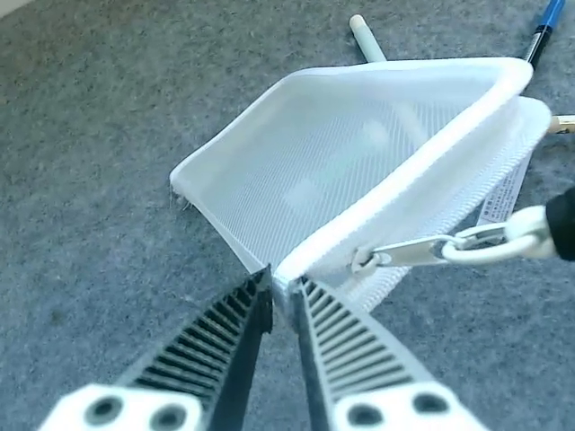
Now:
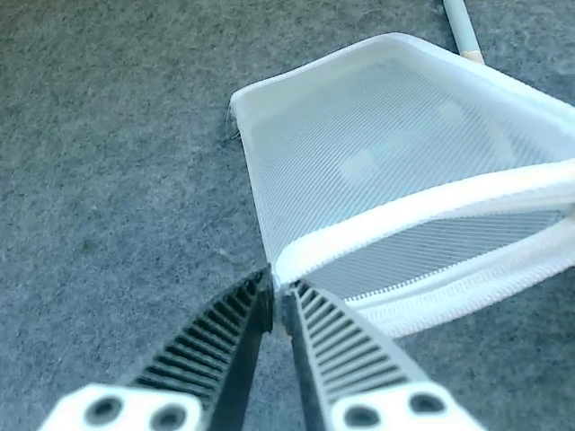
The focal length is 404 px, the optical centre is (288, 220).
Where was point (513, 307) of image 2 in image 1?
[466, 300]
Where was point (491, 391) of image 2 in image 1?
[461, 384]
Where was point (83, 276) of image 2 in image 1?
[55, 348]
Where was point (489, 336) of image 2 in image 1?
[449, 331]
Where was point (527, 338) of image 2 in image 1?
[484, 326]
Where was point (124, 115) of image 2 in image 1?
[76, 183]
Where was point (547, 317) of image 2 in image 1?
[498, 303]
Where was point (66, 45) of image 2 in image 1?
[12, 127]
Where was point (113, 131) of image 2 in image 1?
[68, 200]
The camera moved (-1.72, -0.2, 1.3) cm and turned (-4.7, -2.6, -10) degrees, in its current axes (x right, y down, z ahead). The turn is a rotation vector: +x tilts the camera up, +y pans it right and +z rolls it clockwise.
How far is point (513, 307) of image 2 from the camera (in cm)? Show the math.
Match in image 1: (466, 300)
Lens distortion: small
Without the rotation = (466, 300) rotated by (4.7, 2.6, 10) degrees = (471, 299)
Shift in x = 471 - 513 = -42 px
Pixels from centre = 471 - 288 = 183 px
Depth = (focal length · move right - pixels from centre · move ahead) / shift = (404 · (-1.72) - 183 · 1.3) / (-42) = (-694.88 - 237.9) / (-42) = -932.78 / (-42) = 22.2 cm
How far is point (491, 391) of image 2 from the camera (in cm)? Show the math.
Match in image 1: (461, 384)
Lens distortion: small
Without the rotation = (461, 384) rotated by (4.7, 2.6, 10) degrees = (449, 378)
Shift in x = 449 - 491 = -42 px
Pixels from centre = 449 - 288 = 161 px
Depth = (focal length · move right - pixels from centre · move ahead) / shift = (404 · (-1.72) - 161 · 1.3) / (-42) = (-694.88 - 209.3) / (-42) = -904.18 / (-42) = 21.5 cm
